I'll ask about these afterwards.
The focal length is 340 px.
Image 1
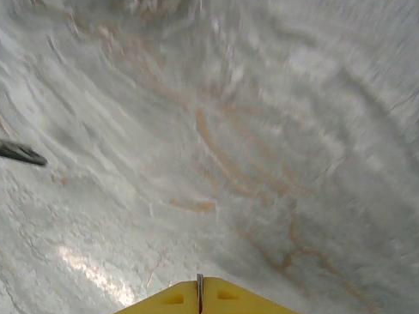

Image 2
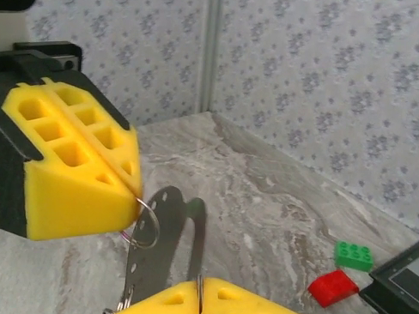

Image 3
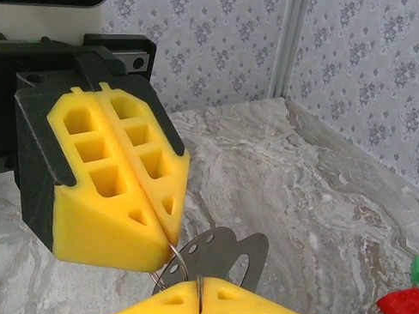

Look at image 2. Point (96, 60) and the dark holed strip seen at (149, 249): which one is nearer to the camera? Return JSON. {"answer": "dark holed strip seen at (149, 249)"}
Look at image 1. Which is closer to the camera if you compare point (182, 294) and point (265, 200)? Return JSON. {"answer": "point (182, 294)"}
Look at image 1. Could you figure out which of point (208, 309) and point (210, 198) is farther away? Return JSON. {"answer": "point (210, 198)"}
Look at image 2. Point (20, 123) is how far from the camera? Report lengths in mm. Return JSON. {"answer_mm": 113}
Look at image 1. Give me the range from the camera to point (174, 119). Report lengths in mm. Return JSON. {"answer_mm": 180}
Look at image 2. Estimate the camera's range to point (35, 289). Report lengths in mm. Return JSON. {"answer_mm": 404}
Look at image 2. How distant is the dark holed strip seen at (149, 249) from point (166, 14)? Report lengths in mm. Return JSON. {"answer_mm": 773}
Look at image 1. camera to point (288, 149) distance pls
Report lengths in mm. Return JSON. {"answer_mm": 165}
